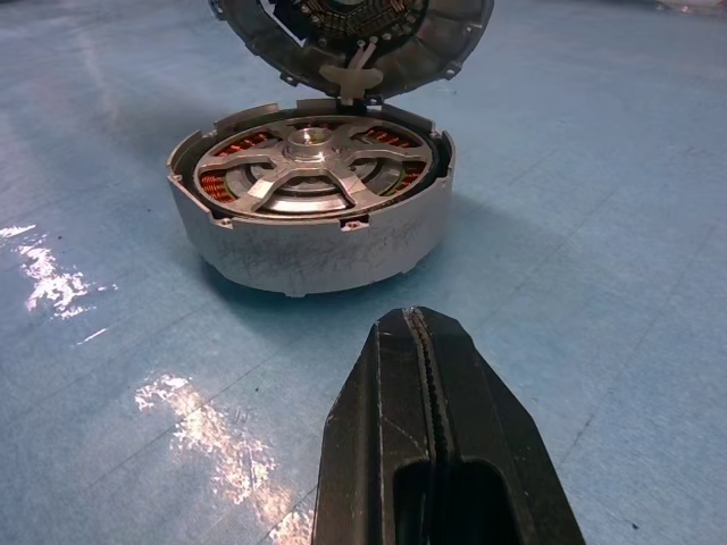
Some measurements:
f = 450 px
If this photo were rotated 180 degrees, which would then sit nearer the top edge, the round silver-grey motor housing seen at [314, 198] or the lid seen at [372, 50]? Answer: the round silver-grey motor housing
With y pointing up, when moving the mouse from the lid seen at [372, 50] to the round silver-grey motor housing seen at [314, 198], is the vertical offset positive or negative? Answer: negative
